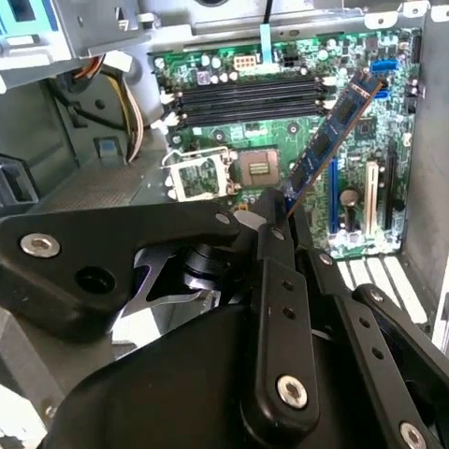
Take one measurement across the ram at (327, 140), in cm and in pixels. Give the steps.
Actual size ≈ 5.5 cm
Edges: (289, 198), (371, 74)
Apparent size = √((371 - 289)² + (198 - 74)²) = 149 px
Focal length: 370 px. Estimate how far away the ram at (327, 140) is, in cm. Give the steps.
Distance = focal length · actual size / apparent size = 370 · 5.5 / 149 = 13.7 cm
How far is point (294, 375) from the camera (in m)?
0.067
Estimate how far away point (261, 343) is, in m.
0.070
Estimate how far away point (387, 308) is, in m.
0.110
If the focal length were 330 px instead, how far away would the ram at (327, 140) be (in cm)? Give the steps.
Distance = focal length · actual size / apparent size = 330 · 5.5 / 149 = 12.2 cm
